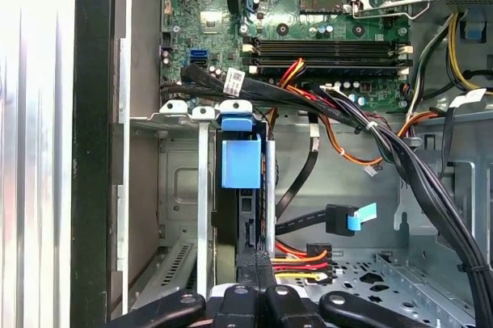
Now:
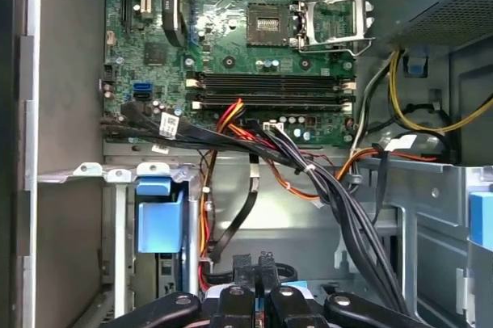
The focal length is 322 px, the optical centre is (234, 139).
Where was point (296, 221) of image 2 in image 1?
[349, 190]
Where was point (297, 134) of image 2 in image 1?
[352, 99]
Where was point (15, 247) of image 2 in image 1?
[111, 176]
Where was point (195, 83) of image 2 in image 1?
[251, 48]
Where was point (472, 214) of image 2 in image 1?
out of view
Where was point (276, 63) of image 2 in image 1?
[330, 29]
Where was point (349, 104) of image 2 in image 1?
[406, 67]
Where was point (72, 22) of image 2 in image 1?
out of view
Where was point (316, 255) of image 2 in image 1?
[369, 223]
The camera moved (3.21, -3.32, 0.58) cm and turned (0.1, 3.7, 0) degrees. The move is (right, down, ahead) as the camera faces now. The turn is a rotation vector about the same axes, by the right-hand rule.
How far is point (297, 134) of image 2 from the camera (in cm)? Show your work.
Same point in image 1: (352, 99)
Lens distortion: small
Without the rotation = (352, 99) rotated by (-0.1, -3.7, 0) degrees = (329, 100)
Disparity in y = 100 - 134 = -34 px
Pixels from centre = 100 - 139 = -39 px
Depth = (focal length * move down - pixels from centre * move ahead) / disparity = (322 * (-3.32) - (-39) * 0.58) / (-34) = (-1069.04 - (-22.62)) / (-34) = -1046.42 / (-34) = 30.8 cm
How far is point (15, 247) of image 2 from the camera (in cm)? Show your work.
Same point in image 1: (111, 176)
Lens distortion: small
Without the rotation = (111, 176) rotated by (-0.1, -3.7, 0) degrees = (87, 178)
Disparity in x = 87 - 15 = 72 px
Pixels from centre = 87 - 234 = -147 px
Depth = (focal length * move right - pixels from centre * move ahead) / disparity = (322 * 3.21 - (-147) * 0.58) / 72 = (1033.62 - (-85.26)) / 72 = 1118.88 / 72 = 15.5 cm
